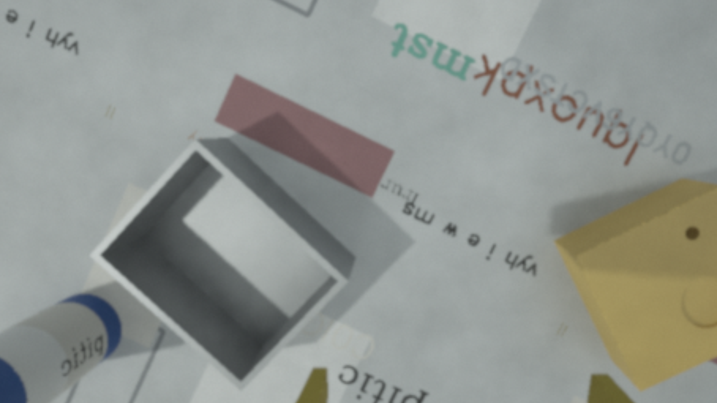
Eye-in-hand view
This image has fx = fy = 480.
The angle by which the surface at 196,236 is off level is 0°.
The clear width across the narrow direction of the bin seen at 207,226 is 7.5 cm.
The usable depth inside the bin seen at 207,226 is 4.2 cm.
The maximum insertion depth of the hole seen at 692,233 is 1.0 cm.
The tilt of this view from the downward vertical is 10°.
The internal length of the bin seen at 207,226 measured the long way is 9.8 cm.
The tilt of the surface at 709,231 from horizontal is 0°.
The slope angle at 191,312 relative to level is 90°.
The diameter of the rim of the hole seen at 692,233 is 0.7 cm.
